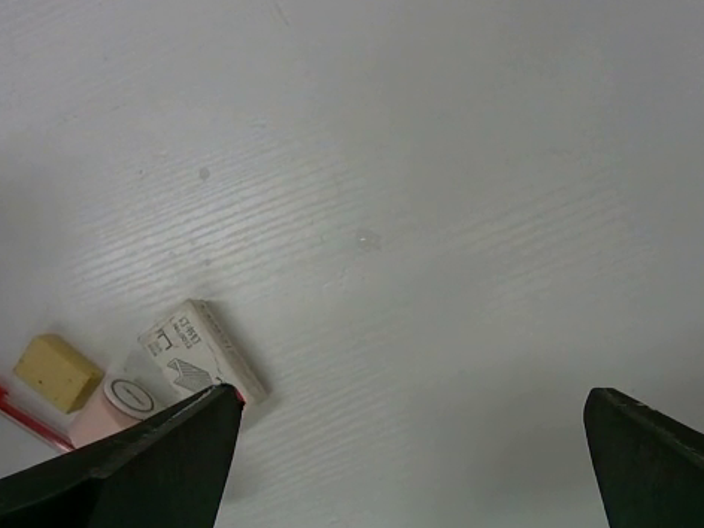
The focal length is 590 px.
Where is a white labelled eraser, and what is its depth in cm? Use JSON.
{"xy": [205, 351], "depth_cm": 25.1}
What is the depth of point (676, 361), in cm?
24.8
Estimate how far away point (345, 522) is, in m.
0.264
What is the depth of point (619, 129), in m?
0.247
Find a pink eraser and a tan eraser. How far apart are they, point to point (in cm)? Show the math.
Pink eraser: at (123, 400), depth ≈ 25.0 cm
Tan eraser: at (58, 373), depth ≈ 26.1 cm
Offset across the image ≈ 3.6 cm
Depth offset = 26.1 - 25.0 = 1.1 cm
Distance = √(offset across the image² + depth offset²) = √(3.6² + 1.1²) = 3.8 cm
